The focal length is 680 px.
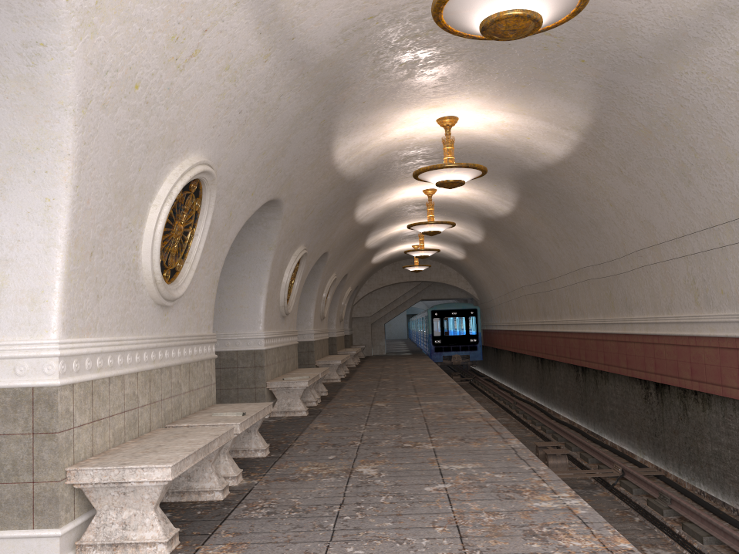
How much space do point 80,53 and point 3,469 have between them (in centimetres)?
229

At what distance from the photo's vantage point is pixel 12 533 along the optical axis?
3.76m

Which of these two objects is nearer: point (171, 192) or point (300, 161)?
point (171, 192)

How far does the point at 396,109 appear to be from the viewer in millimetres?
8446

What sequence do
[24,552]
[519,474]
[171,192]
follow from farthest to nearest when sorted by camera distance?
1. [519,474]
2. [171,192]
3. [24,552]

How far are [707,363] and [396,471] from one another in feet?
14.6

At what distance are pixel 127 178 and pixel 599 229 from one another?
822 cm

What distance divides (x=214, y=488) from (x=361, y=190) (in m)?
7.73

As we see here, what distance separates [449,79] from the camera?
25.6 feet

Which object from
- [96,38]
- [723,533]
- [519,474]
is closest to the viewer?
[96,38]

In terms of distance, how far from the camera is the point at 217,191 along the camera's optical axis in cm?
625

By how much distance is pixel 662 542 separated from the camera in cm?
715

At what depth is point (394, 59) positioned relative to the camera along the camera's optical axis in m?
6.87

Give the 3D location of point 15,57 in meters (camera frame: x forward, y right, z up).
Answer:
(3.36, -1.73, 1.07)

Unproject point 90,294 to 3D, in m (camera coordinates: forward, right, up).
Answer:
(4.25, -1.73, -0.11)

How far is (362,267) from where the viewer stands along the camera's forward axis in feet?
75.5

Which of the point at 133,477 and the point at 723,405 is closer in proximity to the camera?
the point at 133,477

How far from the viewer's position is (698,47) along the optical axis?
5.64 meters

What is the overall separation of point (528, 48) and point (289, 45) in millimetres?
2677

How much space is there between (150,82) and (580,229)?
8.95 metres

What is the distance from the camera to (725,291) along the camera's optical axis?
753 centimetres

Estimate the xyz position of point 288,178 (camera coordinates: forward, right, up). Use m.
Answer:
(8.24, -0.97, 1.18)

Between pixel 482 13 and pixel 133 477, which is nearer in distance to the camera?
pixel 133 477
